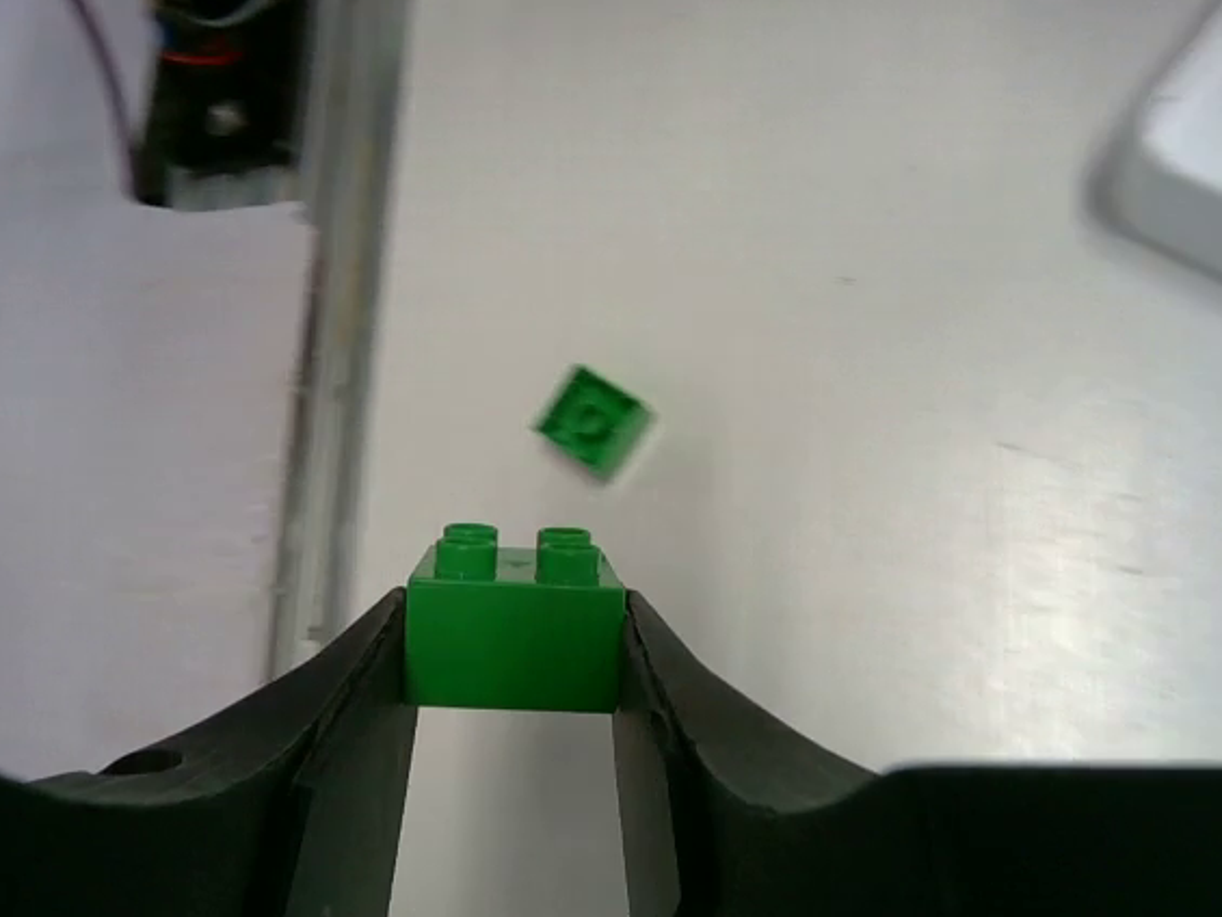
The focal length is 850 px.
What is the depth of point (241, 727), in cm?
8.6
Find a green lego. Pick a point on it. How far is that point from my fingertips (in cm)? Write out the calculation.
Where the fingertips would meet: pixel (518, 608), depth ≈ 14.9 cm
Green lego: pixel (513, 630), depth ≈ 12.5 cm
Forward = object depth − fingertip depth = 12.5 − 14.9 = -2.4 cm
Right of the fingertips ≈ 0.0 cm
Down from the fingertips ≈ 0.1 cm
Total distance = √(forward² + right² + down²) = √((-2.4)² + 0.0² + 0.1²) = 2.4 cm
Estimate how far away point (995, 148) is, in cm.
30.7
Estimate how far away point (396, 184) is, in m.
0.398
